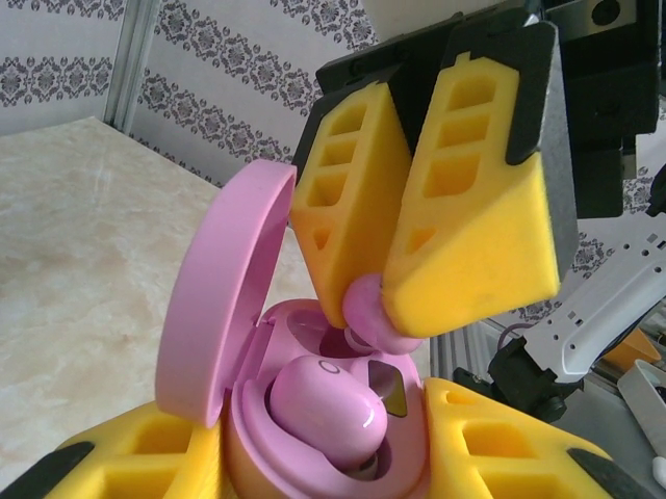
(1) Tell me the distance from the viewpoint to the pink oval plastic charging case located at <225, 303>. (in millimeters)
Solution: 61 mm
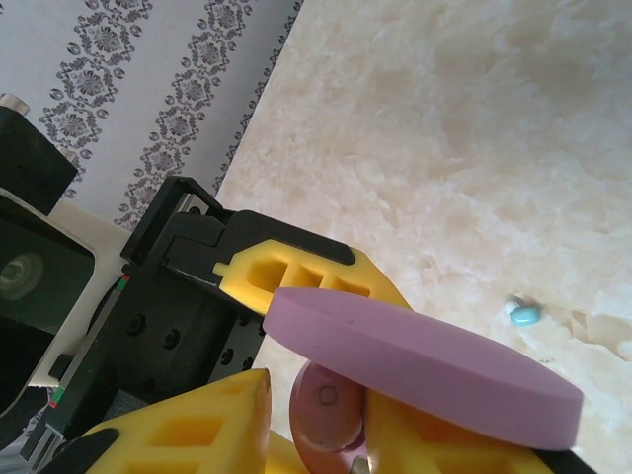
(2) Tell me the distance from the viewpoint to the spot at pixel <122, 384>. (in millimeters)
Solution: 110 mm
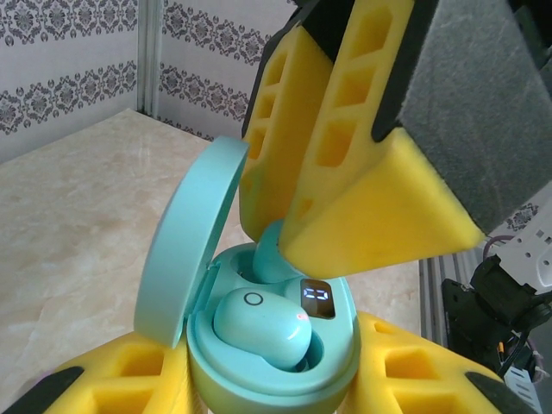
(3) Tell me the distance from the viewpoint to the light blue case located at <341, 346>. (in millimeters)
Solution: 79 mm
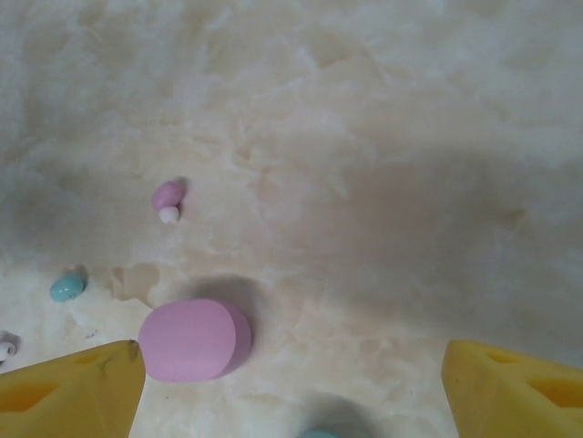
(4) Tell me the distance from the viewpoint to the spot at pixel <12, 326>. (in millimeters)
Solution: 258 mm
